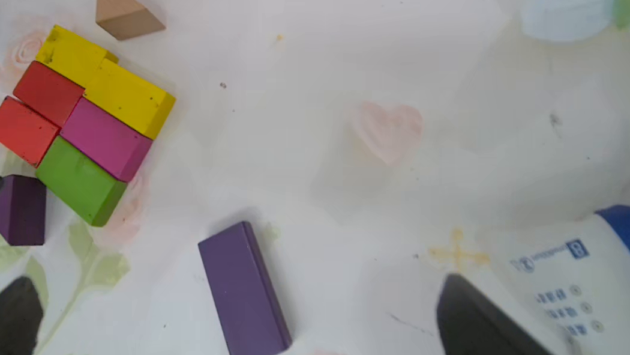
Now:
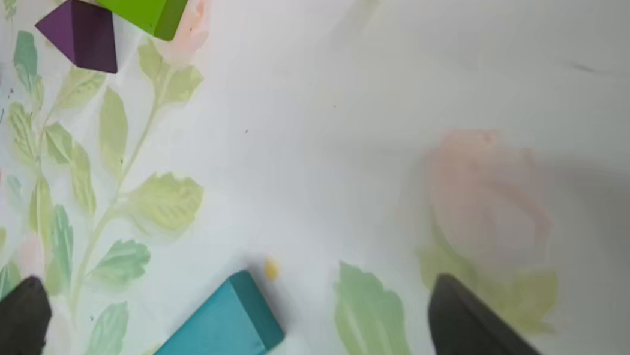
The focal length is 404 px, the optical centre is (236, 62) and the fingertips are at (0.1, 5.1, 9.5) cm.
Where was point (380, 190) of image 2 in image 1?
out of view
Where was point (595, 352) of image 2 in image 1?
out of view
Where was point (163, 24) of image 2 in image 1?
[100, 216]
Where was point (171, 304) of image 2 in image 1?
out of view
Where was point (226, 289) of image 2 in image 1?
out of view
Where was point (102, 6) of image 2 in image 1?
[38, 179]
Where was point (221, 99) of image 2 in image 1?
[145, 291]
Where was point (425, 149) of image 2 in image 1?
out of view
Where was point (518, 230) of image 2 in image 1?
out of view
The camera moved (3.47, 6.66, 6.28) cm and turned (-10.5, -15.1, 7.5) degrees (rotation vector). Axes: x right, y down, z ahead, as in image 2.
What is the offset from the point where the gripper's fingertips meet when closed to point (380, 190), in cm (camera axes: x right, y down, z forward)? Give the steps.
Match in image 1: out of view, so can't triangulate
Estimated depth ≈ 15.6 cm
Right of the camera ≈ 5.5 cm
Down from the camera ≈ 4.6 cm
Offset = (right, down, depth) − fingertips = (5.5, 4.6, 15.6) − (0.1, 5.1, 9.5) = (5.4, -0.5, 6.1) cm
Would closing now pinch that exact spot? no
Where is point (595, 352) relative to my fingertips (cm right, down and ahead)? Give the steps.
Match in image 1: out of view, so can't triangulate
Estimated depth ≈ 11.6 cm
Right of the camera ≈ 10.4 cm
Down from the camera ≈ 7.8 cm
Offset = (right, down, depth) − fingertips = (10.4, 7.8, 11.6) − (0.1, 5.1, 9.5) = (10.3, 2.7, 2.1) cm
Would closing now pinch that exact spot? no
